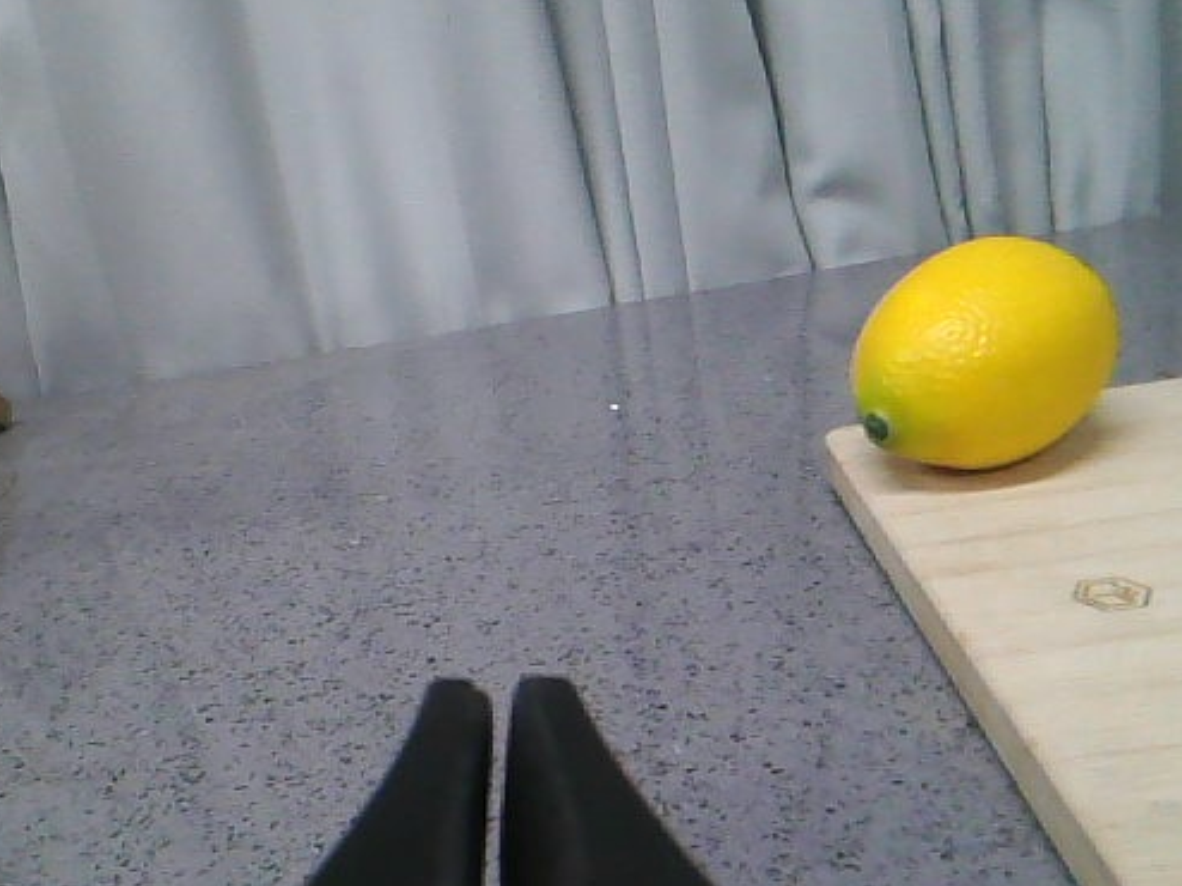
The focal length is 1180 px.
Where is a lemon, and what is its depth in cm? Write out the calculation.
Location: (986, 353)
Edge pixels: (855, 352), (1116, 352)
Span in pixels = 1116 − 855 = 261 px
Physical span ≈ 7.3 cm
Distance = focal length × physical span ÷ span in pixels = 1180 × 7.3 ÷ 261 = 33.0 cm
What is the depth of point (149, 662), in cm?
38.4
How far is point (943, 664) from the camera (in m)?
0.292
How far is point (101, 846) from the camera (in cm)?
29.4
